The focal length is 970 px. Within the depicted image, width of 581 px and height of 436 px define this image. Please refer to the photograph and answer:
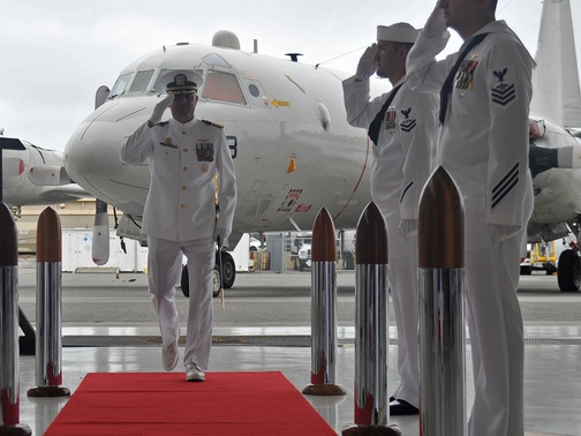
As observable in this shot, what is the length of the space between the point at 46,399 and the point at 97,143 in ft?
24.8

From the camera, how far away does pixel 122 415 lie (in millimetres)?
4750

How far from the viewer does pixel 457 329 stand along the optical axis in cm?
299

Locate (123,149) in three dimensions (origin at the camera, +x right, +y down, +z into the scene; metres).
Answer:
(-1.14, -0.47, 6.62)

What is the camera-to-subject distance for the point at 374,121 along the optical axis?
563 cm

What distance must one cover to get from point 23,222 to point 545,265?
31262 millimetres

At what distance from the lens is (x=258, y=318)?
1208 centimetres

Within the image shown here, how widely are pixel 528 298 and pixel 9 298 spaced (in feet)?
50.5

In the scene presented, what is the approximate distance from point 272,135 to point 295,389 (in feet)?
29.2

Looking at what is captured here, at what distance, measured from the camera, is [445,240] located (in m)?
3.02

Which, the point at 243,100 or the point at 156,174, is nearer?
the point at 156,174

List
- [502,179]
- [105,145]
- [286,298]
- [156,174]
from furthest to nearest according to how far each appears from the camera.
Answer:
[286,298], [105,145], [156,174], [502,179]

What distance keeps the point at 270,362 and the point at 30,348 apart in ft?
6.86

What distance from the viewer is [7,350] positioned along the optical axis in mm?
4451

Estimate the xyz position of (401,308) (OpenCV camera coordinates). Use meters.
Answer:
(0.58, 0.48, 5.24)

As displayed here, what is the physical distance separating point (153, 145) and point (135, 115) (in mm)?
6710

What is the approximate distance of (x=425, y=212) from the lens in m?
3.03

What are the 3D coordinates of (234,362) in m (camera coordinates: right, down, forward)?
(-0.42, 1.09, 7.30)

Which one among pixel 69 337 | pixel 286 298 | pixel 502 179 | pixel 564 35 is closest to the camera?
pixel 502 179

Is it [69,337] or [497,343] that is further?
[69,337]

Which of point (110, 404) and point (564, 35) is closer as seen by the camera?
point (110, 404)

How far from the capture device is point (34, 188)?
2269 cm

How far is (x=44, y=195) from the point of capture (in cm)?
2387
